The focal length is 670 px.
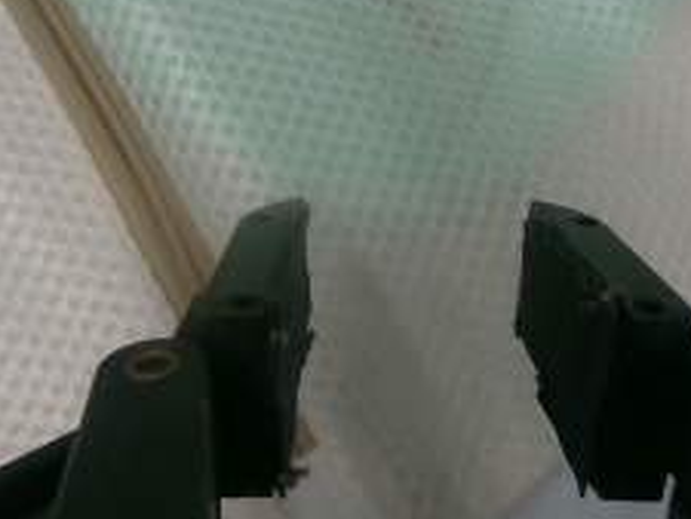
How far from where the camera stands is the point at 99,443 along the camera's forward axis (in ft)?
0.20

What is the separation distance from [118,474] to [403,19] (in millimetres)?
134

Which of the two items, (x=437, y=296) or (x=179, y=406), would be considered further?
(x=437, y=296)

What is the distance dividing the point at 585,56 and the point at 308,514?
128mm

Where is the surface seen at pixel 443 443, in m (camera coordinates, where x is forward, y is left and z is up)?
(0.143, -0.021, -0.039)

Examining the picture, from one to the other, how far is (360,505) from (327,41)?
0.10 meters

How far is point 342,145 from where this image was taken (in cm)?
15.2

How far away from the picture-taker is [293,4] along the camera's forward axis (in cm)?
15.8

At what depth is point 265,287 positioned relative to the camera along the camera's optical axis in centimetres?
8.2

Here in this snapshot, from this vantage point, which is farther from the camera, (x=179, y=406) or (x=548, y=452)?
(x=548, y=452)

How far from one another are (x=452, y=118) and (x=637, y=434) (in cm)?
9.9

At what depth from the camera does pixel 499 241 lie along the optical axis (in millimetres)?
155

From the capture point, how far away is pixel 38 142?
0.489 feet

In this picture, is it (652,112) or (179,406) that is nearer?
(179,406)

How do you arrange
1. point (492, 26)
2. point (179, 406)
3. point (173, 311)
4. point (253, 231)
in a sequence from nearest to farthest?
point (179, 406), point (253, 231), point (173, 311), point (492, 26)

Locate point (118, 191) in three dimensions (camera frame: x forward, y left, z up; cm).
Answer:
(14.7, 5.0, 1.5)

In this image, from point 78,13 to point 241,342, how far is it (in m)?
0.11

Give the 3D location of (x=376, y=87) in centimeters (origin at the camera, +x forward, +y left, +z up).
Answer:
(15.7, -0.7, 4.1)

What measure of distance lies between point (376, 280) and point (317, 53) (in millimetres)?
56

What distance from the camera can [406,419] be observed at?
0.14 m

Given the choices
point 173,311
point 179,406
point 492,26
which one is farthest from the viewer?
point 492,26

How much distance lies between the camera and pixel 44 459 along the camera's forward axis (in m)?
0.07

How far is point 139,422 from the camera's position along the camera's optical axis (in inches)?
2.56
